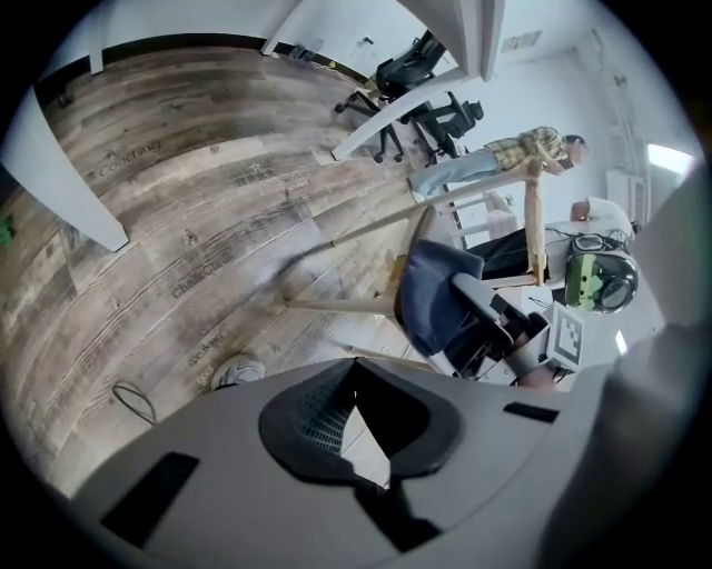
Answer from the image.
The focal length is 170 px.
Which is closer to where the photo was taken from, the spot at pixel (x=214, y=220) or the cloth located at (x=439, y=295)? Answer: cloth located at (x=439, y=295)
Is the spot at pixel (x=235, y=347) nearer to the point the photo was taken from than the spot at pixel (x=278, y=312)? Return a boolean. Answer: true
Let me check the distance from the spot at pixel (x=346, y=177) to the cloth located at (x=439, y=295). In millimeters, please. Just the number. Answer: 807
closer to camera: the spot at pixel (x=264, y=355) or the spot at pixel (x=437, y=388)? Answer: spot at pixel (x=437, y=388)
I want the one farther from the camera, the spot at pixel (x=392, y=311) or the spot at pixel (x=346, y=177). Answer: spot at pixel (x=346, y=177)
